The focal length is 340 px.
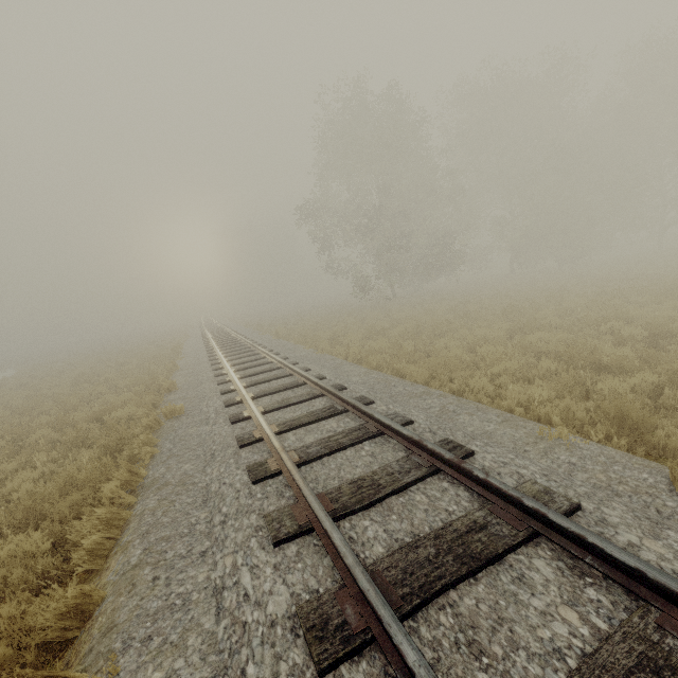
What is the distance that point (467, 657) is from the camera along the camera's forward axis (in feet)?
6.66

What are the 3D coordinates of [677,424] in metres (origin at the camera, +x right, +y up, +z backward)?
(4.88, -1.23, -4.88)

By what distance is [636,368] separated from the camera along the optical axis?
21.2 feet

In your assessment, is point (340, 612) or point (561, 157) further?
point (561, 157)

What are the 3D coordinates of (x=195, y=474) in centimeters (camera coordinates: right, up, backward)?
(-219, -206, -517)

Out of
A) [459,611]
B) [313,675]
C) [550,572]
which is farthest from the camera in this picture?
[550,572]

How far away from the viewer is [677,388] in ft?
18.8

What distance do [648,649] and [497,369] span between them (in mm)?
5993

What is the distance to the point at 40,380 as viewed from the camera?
65.6 ft

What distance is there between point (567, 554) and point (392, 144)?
87.5ft

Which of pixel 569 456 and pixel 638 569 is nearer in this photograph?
pixel 638 569

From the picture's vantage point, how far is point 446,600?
94.0 inches

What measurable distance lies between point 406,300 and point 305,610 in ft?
92.1

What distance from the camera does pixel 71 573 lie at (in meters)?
4.18

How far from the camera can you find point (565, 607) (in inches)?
86.8

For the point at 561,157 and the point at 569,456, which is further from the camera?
the point at 561,157

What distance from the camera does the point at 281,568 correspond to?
115 inches

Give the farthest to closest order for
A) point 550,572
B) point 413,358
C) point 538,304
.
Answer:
point 538,304 → point 413,358 → point 550,572

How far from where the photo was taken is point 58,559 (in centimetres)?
409

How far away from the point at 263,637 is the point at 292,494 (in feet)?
5.27

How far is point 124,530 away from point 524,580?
457 cm

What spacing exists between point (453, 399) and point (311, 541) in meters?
4.01
